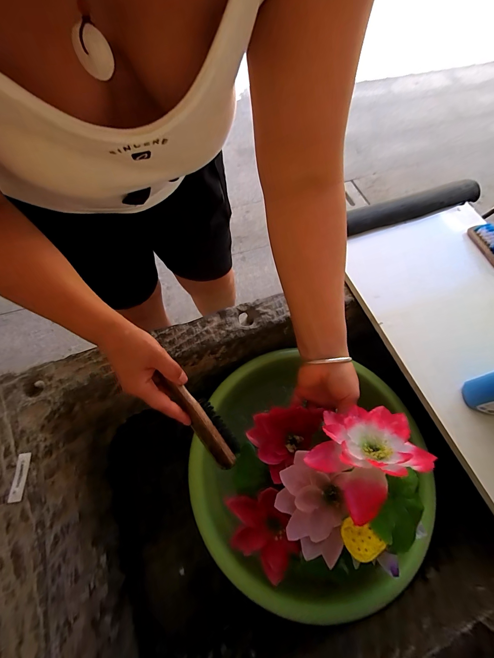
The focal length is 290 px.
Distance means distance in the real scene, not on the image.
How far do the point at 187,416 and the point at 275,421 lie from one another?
5.11 inches

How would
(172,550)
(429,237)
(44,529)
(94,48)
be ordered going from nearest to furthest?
(94,48), (44,529), (172,550), (429,237)

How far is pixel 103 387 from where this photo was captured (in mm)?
457

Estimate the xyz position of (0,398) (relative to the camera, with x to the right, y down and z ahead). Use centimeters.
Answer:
(-36.9, 10.4, 43.0)

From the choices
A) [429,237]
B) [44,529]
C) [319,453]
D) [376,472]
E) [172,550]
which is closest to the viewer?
[376,472]

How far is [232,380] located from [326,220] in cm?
32.2

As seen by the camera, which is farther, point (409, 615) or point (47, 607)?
point (409, 615)

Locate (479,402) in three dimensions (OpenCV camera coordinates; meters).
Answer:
(0.334, 0.105, 0.413)

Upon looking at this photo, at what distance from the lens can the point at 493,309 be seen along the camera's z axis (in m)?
0.52

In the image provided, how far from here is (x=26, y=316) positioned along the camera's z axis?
113.4cm

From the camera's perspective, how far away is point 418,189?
5.177 ft

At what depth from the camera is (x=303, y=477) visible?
0.35m

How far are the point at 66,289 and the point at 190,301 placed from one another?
0.91m

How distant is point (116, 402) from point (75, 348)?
768 mm

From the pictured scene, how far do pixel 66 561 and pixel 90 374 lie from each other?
242 mm

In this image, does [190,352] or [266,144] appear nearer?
[266,144]

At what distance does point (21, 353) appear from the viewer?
44.19 inches

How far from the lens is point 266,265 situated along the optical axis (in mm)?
1327

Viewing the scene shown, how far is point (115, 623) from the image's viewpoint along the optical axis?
408 millimetres

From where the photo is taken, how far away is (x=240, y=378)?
0.54 m

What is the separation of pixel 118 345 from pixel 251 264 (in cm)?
105.5

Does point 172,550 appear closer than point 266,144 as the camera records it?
No

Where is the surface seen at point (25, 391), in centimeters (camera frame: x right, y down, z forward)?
(-34.9, 9.9, 45.3)
